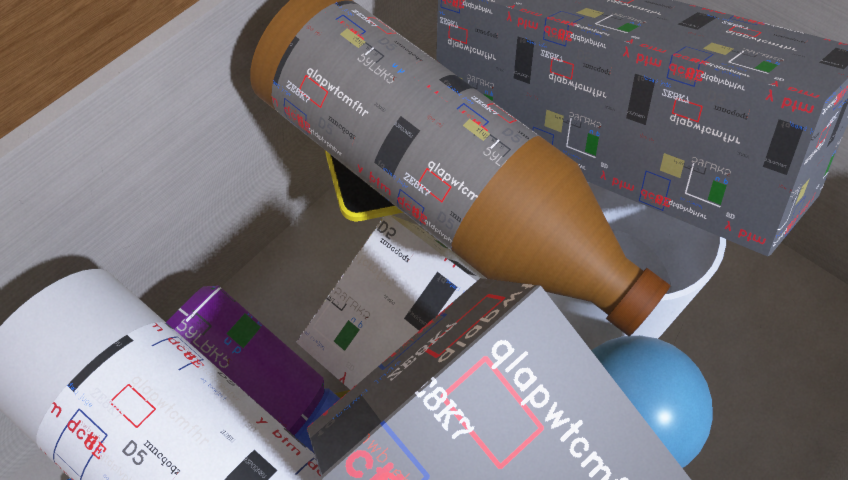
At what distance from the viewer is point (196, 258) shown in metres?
0.48

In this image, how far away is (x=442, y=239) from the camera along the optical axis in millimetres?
350

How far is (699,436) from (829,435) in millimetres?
205

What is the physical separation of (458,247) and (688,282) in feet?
0.51

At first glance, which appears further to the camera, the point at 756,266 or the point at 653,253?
the point at 756,266

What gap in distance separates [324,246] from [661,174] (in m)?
0.27

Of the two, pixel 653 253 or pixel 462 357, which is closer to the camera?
pixel 462 357

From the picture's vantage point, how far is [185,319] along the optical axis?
1.293 ft

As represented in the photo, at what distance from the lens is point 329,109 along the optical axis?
34.8 cm

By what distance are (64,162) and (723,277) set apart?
0.43 metres

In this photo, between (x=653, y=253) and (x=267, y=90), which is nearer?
(x=267, y=90)

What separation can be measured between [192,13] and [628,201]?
26.0 cm

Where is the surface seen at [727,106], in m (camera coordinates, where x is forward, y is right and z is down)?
(0.311, 0.127, -0.056)

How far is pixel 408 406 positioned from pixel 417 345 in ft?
0.17

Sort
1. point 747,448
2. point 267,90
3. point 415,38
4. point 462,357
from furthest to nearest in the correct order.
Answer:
point 415,38 > point 747,448 > point 267,90 > point 462,357

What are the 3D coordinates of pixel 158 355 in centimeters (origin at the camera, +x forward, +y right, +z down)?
(32.5, -11.6, 5.1)

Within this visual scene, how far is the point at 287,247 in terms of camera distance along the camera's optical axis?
54.1 cm

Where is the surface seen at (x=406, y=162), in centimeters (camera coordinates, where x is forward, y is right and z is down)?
(33.6, -0.8, -3.5)

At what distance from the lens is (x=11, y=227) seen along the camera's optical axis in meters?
0.34

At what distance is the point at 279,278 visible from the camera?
0.53 m

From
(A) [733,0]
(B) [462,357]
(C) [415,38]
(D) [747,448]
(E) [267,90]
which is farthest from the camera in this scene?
(C) [415,38]

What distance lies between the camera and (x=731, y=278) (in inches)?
21.04

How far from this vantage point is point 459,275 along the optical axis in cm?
42.4
